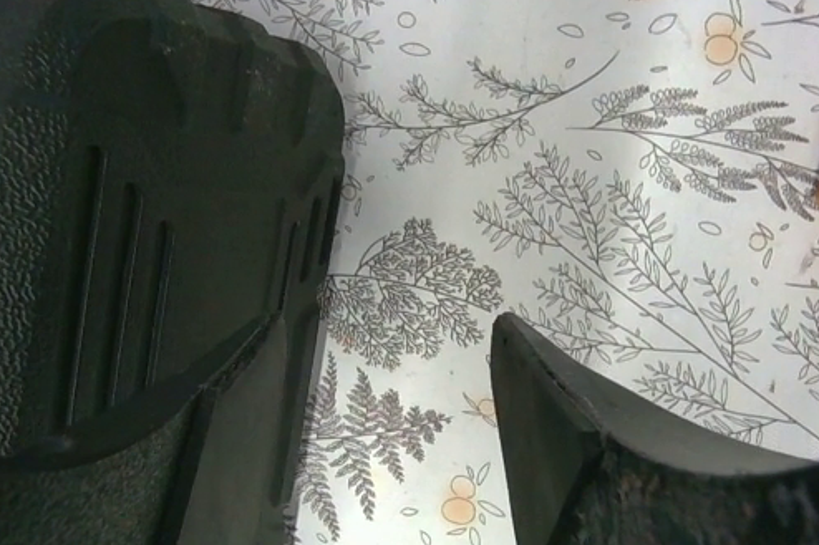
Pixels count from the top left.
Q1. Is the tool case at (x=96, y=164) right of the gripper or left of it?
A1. left

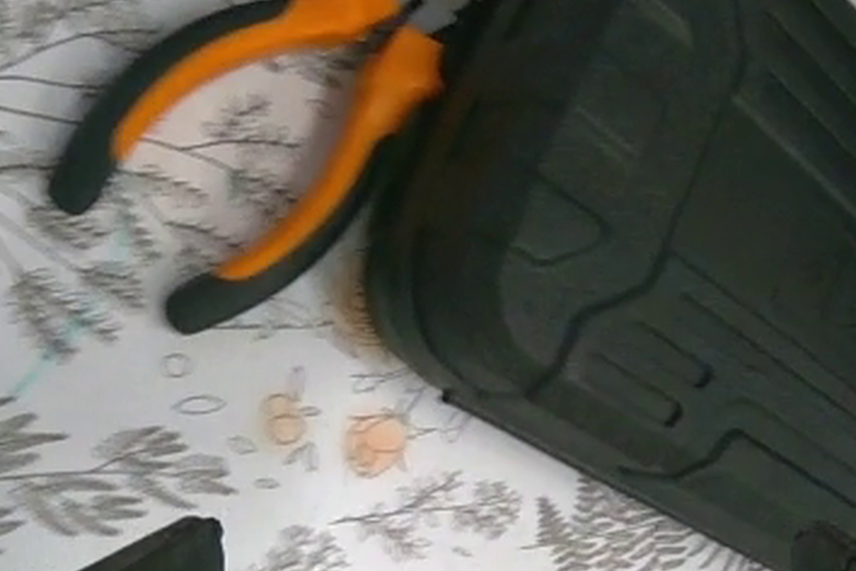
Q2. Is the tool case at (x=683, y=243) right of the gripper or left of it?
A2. right

